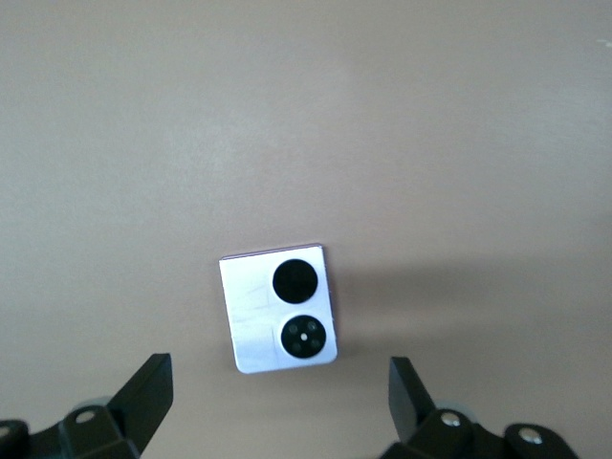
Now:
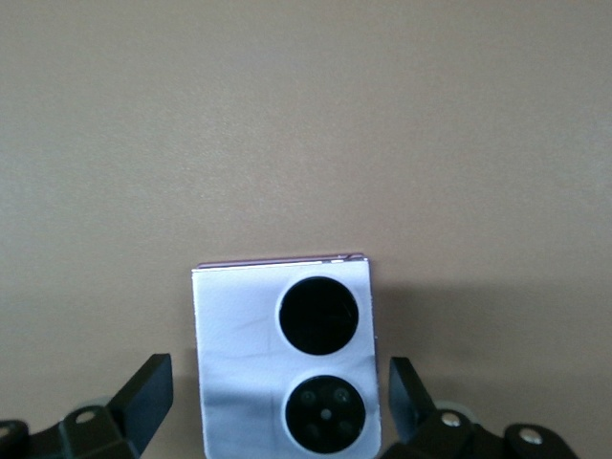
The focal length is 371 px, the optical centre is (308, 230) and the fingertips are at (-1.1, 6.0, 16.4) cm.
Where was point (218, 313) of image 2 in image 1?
[237, 284]
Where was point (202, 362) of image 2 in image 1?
[230, 314]
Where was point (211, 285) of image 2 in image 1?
[232, 268]
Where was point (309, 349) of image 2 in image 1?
[291, 301]
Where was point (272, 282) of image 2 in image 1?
[267, 264]
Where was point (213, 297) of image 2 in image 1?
[234, 276]
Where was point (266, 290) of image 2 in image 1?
[264, 269]
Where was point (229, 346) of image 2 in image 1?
[245, 303]
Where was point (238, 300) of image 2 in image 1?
[248, 276]
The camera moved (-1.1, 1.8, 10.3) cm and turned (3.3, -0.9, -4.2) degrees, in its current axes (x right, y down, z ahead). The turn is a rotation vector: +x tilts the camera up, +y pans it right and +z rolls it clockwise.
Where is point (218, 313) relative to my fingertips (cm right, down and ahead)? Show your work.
Match in image 1: (237, 284)
Lens distortion: small, but there's too little parallax to triangulate reliably
Depth by eye ≈ 14.4 cm
Right of the camera = (x − centre x) × depth ÷ focal length = (218 − 308) × 14.4 ÷ 371 = -3.5 cm
Down from the camera = (y − centre y) × depth ÷ focal length = (313 − 230) × 14.4 ÷ 371 = 3.2 cm
From the fingertips = (right, down, depth) − fingertips = (-3.5, 3.2, 14.4) − (-1.1, 6.0, 16.4) = (-2.4, -2.8, -2.0) cm
Between the fingers? no
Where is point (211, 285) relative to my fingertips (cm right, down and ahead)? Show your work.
Match in image 1: (232, 268)
Lens distortion: small
Without the rotation = (232, 268) rotated by (-3.3, 0.9, 4.2) degrees = (234, 284)
Disparity in x = 234 − 211 = 23 px
Pixels from centre = 234 − 308 = -74 px
Depth = (focal length × move right − pixels from centre × move ahead) ÷ disparity = (371 × (-1.1) − (-74) × 10.3) ÷ 23 = (-408.1 − (-762.2)) ÷ 23 = 354.1 ÷ 23 = 15.4 cm
Right of the camera = (x − centre x) × depth ÷ focal length = (211 − 308) × 15.4 ÷ 371 = -4.0 cm
Down from the camera = (y − centre y) × depth ÷ focal length = (285 − 230) × 15.4 ÷ 371 = 2.3 cm
From the fingertips = (right, down, depth) − fingertips = (-4.0, 2.3, 15.4) − (-1.1, 6.0, 16.4) = (-2.9, -3.7, -1.0) cm
Between the fingers? no
